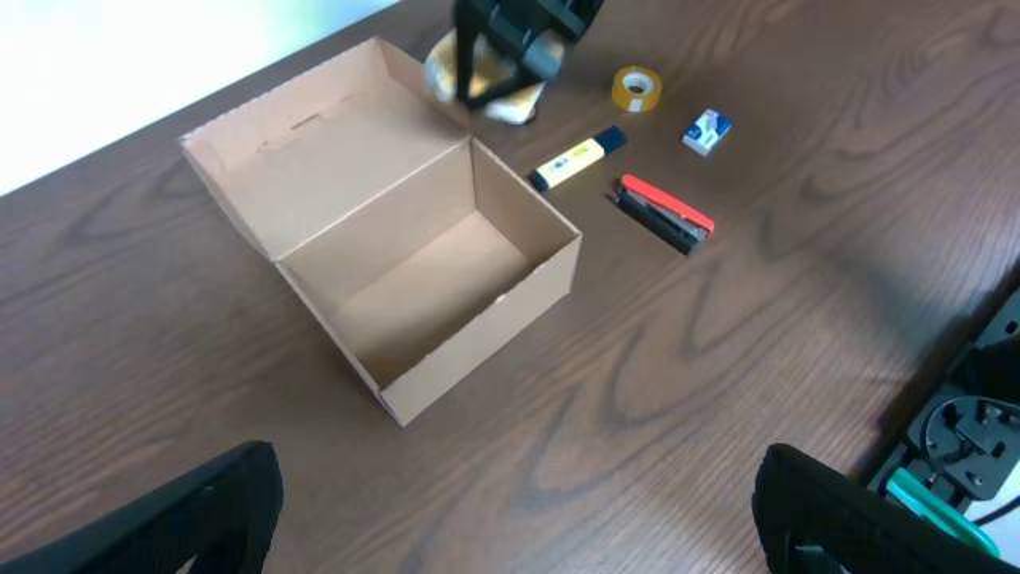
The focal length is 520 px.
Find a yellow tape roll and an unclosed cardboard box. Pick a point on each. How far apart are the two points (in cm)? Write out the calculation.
Yellow tape roll: pixel (635, 82), depth ~ 59.8 cm
Unclosed cardboard box: pixel (419, 247), depth ~ 50.3 cm
Gap across the image ~ 30.6 cm
Depth gap = 59.8 - 50.3 = 9.5 cm
Total distance = sqrt(gap across the image**2 + depth gap**2) = sqrt(30.6**2 + 9.5**2) = 32.0 cm
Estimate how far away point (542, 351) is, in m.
0.459
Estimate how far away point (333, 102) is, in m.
0.481
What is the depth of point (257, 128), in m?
0.449
